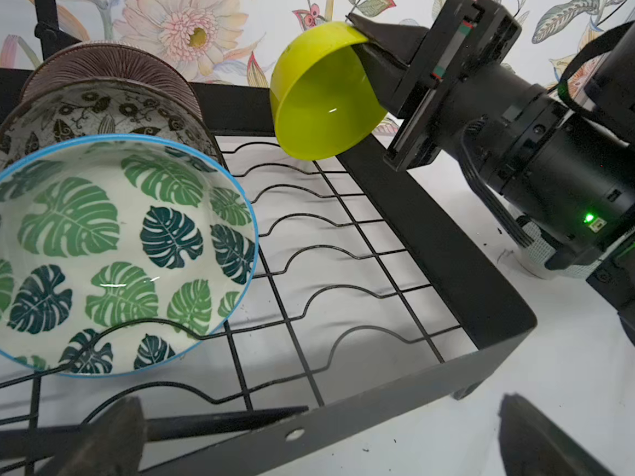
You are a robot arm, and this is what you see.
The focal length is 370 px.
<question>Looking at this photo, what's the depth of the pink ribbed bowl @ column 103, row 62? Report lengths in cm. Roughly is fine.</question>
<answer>approximately 21 cm</answer>
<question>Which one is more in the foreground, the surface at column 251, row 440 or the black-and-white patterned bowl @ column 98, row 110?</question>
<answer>the surface at column 251, row 440</answer>
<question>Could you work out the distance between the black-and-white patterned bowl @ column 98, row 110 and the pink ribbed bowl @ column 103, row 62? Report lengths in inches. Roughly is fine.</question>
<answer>approximately 1 in</answer>
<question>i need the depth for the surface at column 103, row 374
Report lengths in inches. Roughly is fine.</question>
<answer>approximately 8 in</answer>
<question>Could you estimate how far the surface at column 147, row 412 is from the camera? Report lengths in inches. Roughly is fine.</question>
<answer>approximately 8 in</answer>
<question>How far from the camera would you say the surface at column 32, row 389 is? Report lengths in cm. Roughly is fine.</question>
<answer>approximately 17 cm</answer>
